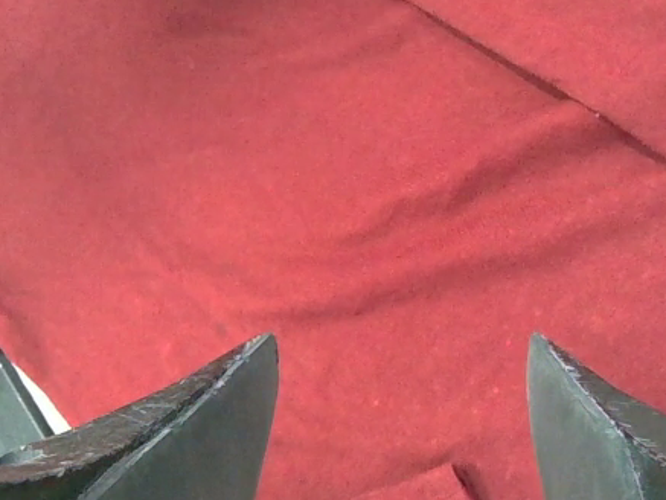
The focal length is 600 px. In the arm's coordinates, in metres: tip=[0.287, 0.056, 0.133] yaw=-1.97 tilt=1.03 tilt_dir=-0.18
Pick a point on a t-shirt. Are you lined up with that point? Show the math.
T-shirt: at (397, 144)
Where the gripper would land if it went straight down: (509, 349)
Gap right in the picture: about -0.052 m
Gap up in the picture: about 0.098 m
Picture right, in the arm's axes = (cos(yaw), sin(yaw)) = (cos(-1.97), sin(-1.97)) = (-0.389, -0.921)
Picture up, in the arm's axes = (-sin(yaw), cos(yaw)) = (0.921, -0.389)
Move = gap right * picture right + gap up * picture up = -0.052 * (-0.389, -0.921) + 0.098 * (0.921, -0.389) = (0.110, 0.010) m
Target = tip + move = (0.287, 0.056) + (0.110, 0.010) = (0.397, 0.066) m
Length of the move = sqrt(0.110^2 + 0.010^2) = 0.110 m
Lined up (within 0.02 m)? 0.110 >= 0.02, so no
